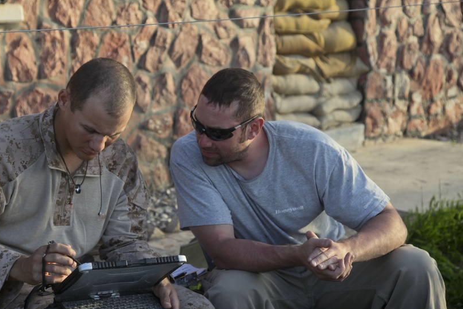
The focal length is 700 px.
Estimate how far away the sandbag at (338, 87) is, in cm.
685.9
